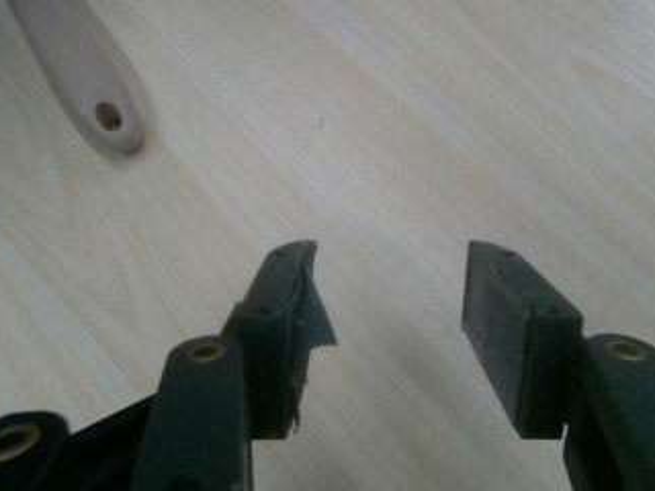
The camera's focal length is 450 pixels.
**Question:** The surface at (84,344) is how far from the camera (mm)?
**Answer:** 154

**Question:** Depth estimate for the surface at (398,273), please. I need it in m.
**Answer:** 0.152

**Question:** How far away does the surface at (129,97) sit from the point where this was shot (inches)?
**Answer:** 7.2

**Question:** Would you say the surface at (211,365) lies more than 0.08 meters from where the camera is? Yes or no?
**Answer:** no

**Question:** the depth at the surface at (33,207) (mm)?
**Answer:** 172

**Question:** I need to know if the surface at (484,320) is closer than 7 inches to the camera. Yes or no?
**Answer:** yes

